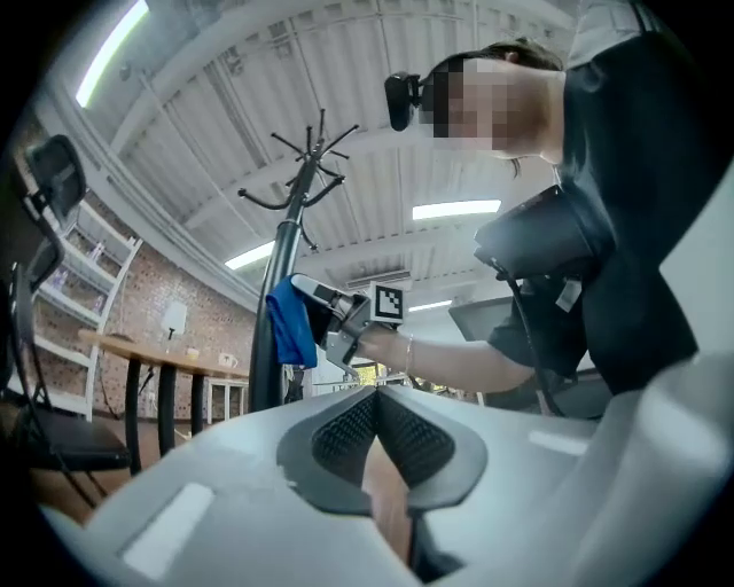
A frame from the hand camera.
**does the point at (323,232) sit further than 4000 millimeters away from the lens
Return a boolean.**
false

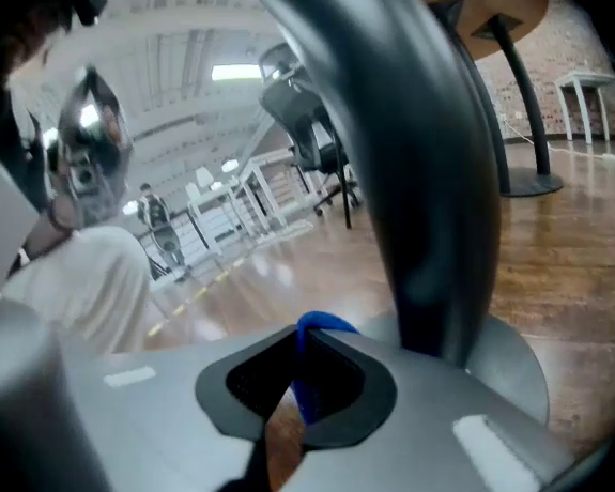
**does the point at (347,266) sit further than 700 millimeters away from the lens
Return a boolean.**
false

